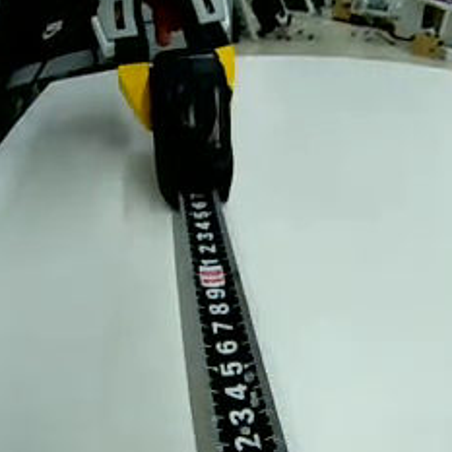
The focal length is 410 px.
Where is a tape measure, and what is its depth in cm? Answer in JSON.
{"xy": [229, 388], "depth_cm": 14.7}
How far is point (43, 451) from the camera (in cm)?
13.0
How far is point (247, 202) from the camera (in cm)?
26.3
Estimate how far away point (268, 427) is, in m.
0.136
